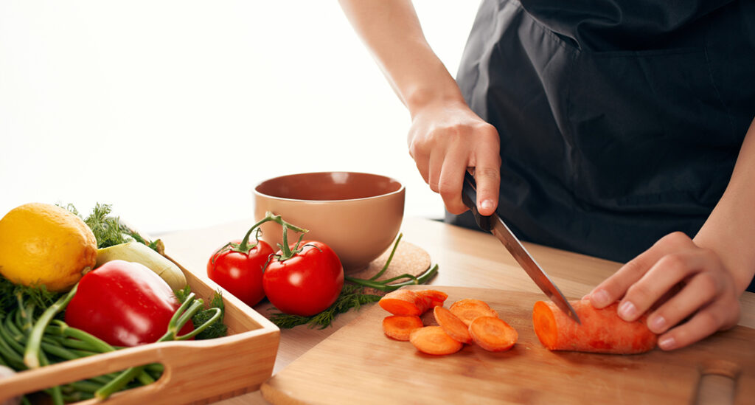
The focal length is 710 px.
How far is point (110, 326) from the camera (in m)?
0.546
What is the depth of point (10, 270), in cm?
57.4
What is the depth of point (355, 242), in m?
0.744
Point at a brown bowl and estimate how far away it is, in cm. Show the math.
Location: (335, 212)
Edges: (254, 200), (401, 220)
Apparent size = sqrt((401 - 254)**2 + (220 - 200)**2) = 148 px
Real size ~ 15.6 cm
Depth = focal length * real size / apparent size = 710 * 15.6 / 148 = 74.8 cm
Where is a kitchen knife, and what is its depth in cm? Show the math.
Location: (514, 247)
Edges: (463, 187), (579, 322)
Apparent size = sqrt((579 - 463)**2 + (322 - 187)**2) = 178 px
Real size ~ 16.6 cm
Depth = focal length * real size / apparent size = 710 * 16.6 / 178 = 66.2 cm
